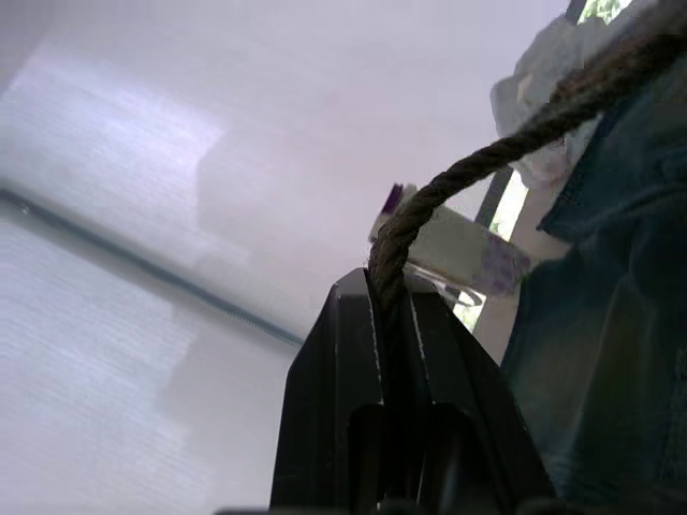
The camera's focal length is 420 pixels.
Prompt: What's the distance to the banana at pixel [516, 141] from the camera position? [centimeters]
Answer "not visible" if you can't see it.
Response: not visible

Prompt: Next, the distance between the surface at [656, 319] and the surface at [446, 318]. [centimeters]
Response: 25.4 centimeters

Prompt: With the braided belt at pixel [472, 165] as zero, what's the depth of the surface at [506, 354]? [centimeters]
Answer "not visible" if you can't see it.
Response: 35.3 centimeters

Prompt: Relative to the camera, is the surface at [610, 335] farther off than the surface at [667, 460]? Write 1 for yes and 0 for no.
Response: 1

